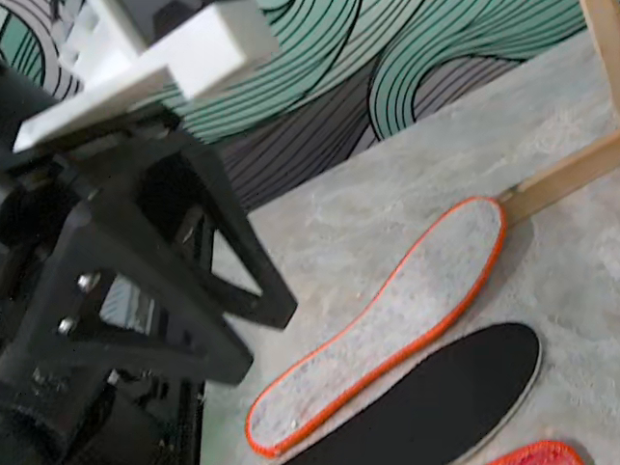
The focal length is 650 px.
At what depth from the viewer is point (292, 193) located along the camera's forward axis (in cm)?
73.8

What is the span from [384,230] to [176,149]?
0.332 m

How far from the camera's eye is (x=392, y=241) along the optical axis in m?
0.587

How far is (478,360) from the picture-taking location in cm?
43.7

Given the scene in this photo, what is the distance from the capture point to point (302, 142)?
756mm

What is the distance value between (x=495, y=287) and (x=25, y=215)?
1.084ft

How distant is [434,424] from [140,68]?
28.4 cm

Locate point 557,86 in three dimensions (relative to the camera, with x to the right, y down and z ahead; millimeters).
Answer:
(249, -137, 610)

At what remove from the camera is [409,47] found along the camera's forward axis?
0.702 m

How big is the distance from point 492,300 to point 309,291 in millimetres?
188

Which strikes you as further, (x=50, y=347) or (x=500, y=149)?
(x=500, y=149)

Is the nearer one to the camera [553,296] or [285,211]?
[553,296]

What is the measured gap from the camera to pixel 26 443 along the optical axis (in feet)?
1.477

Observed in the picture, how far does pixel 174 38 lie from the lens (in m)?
0.229

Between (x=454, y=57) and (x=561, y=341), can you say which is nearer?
(x=561, y=341)

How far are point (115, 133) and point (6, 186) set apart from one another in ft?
0.165

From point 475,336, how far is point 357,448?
0.107 meters

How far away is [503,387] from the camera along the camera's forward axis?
16.17 inches

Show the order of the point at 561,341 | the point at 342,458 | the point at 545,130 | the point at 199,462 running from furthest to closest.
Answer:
the point at 545,130
the point at 199,462
the point at 342,458
the point at 561,341

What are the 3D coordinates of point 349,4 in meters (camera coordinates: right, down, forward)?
(0.046, -0.222, 0.675)

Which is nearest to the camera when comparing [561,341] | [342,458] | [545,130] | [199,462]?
[561,341]

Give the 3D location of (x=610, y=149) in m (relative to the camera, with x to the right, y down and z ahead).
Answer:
(0.245, -0.063, 0.489)

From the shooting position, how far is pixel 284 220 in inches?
27.83
